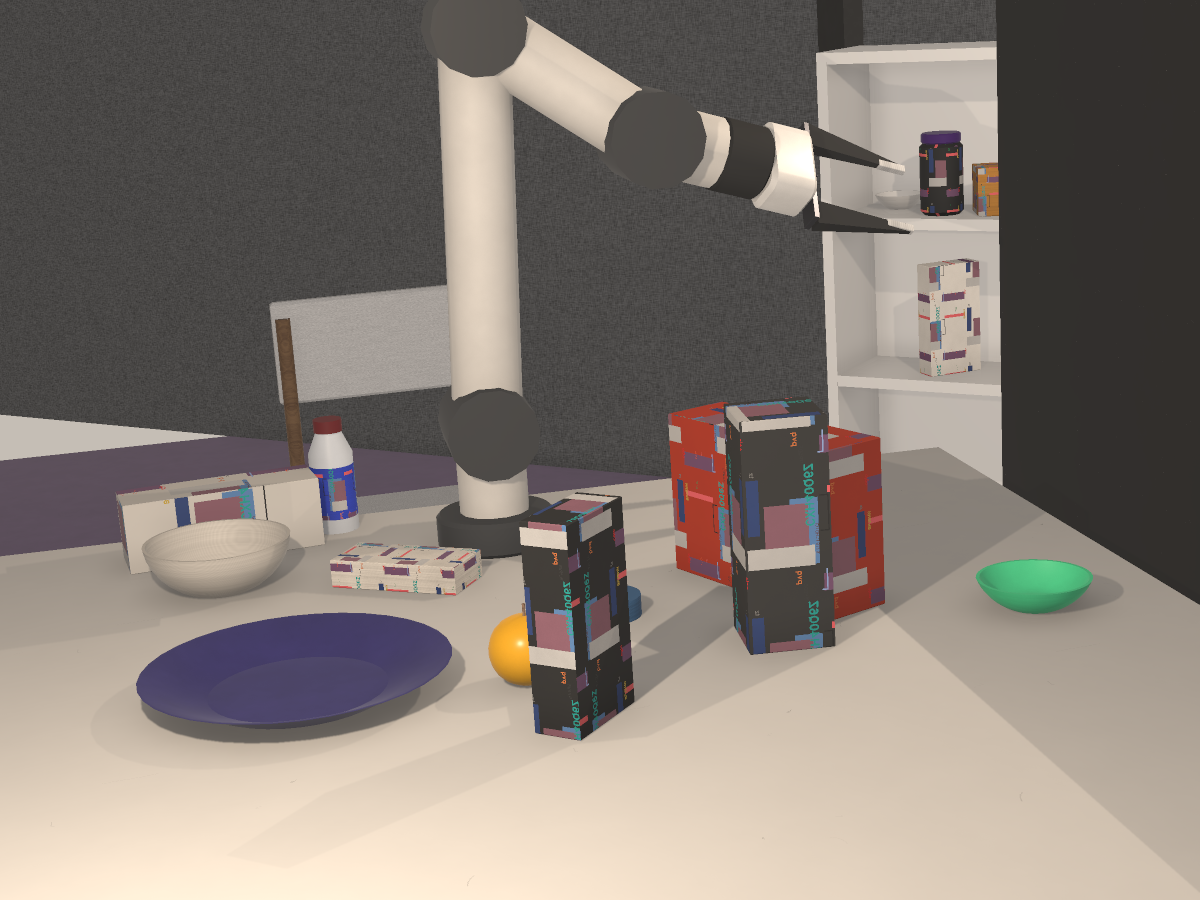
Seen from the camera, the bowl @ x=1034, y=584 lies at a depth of 1.72 m.
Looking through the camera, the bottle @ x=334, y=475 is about 2.03 m away.
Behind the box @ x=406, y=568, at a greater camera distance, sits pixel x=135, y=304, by 4.60 m.
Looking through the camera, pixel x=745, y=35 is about 5.05 m away.
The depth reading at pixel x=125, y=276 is 6.42 m.
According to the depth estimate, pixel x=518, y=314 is 1.92 m from the camera.
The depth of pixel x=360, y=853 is 1.30 m.
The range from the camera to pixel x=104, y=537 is 5.26 m.
